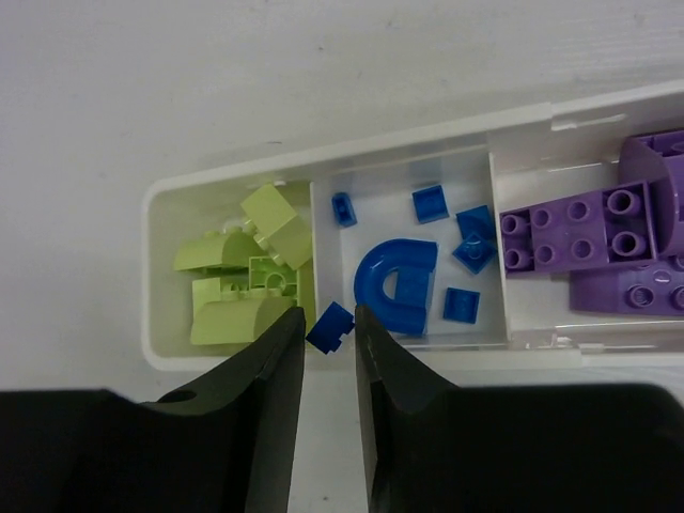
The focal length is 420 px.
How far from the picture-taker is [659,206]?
0.491ft

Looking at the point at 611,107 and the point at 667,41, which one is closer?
the point at 611,107

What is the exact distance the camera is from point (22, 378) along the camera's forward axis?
0.33m

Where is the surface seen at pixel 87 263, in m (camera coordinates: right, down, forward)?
(-0.193, 0.003, 0.314)

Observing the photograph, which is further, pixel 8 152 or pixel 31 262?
pixel 8 152

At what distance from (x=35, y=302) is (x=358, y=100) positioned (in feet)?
0.96

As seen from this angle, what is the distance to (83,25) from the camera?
338 mm

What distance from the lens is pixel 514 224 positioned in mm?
196

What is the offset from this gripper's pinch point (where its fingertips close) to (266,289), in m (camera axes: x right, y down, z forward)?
(-0.034, -0.004, 0.066)

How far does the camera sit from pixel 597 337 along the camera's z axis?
19.9 centimetres

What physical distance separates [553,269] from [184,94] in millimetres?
263

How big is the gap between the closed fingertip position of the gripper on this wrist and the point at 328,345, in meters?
0.02

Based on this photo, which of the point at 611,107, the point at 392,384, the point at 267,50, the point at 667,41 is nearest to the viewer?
the point at 392,384

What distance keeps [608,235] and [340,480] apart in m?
0.18

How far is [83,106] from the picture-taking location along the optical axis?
330 mm

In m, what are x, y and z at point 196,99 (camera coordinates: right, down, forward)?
(-0.103, -0.111, 0.292)

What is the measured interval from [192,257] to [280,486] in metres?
0.15

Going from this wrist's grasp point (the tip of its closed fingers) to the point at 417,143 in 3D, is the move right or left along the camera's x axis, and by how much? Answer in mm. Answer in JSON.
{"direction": "right", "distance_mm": 35}

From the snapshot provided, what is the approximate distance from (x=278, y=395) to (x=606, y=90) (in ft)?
0.70

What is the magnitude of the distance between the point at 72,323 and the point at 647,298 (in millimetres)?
361

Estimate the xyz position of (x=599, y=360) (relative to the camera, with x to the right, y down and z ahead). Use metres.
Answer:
(0.089, 0.035, 0.146)

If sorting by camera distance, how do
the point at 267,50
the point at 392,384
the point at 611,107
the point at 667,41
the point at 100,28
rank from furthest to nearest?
the point at 100,28 → the point at 267,50 → the point at 667,41 → the point at 611,107 → the point at 392,384

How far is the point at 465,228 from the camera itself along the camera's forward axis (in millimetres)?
214

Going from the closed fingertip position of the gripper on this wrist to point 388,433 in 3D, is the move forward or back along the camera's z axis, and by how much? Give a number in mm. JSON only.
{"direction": "back", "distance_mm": 97}

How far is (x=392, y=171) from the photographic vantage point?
0.20m

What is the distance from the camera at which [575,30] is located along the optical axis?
0.21 metres

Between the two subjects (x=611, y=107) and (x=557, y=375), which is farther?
(x=557, y=375)
